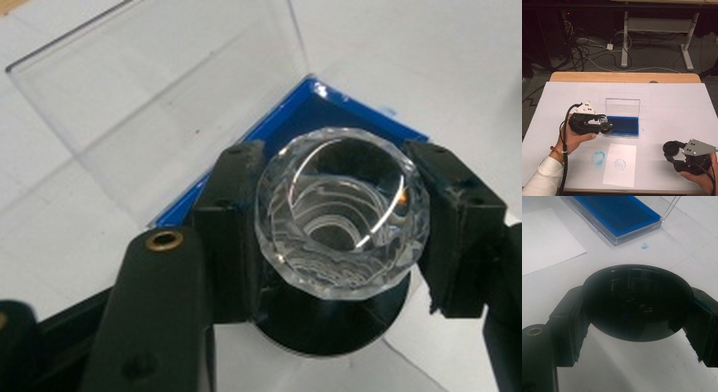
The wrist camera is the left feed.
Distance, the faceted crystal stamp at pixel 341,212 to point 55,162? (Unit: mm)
Roughly 195 millimetres.
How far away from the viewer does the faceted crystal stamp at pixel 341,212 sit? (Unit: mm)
Roughly 99 millimetres.
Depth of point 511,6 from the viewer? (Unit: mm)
Roughly 320 millimetres.
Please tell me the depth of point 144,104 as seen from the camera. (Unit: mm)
Roughly 264 millimetres.
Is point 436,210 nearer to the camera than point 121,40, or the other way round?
Point 436,210.
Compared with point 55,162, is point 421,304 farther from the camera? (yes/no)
No.
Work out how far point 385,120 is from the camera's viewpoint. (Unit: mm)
Roughly 232 millimetres.
